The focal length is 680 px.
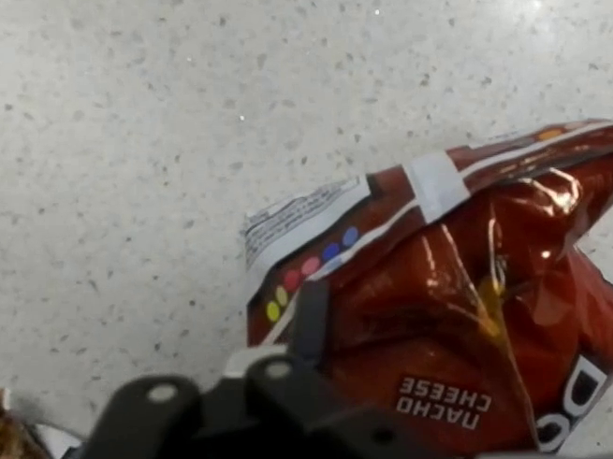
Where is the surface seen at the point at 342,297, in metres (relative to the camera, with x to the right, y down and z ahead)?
(0.009, 0.016, 0.163)

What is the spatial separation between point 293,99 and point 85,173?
0.069 meters

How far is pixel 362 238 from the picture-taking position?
0.542ft

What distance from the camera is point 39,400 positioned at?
0.238m

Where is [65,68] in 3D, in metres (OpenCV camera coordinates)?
(-0.072, -0.049, 0.214)

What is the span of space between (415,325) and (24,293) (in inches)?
5.23

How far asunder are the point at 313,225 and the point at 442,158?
39mm

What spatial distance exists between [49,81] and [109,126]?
21 mm

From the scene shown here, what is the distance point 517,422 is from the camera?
0.178 m

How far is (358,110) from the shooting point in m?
0.220

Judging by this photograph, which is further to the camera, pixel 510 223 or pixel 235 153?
pixel 235 153

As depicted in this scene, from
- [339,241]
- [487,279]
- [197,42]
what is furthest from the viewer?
[197,42]

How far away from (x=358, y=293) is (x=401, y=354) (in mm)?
30

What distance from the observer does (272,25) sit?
0.213 metres

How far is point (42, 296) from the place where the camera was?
0.754 feet

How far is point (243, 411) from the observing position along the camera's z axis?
0.370 ft

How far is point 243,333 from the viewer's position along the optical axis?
0.774 ft

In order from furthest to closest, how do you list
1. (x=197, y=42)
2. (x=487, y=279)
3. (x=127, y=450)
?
1. (x=197, y=42)
2. (x=487, y=279)
3. (x=127, y=450)

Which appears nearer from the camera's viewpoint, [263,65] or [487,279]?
[487,279]

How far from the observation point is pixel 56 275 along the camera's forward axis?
8.99 inches

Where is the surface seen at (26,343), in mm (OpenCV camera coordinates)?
(-91, 37, 233)
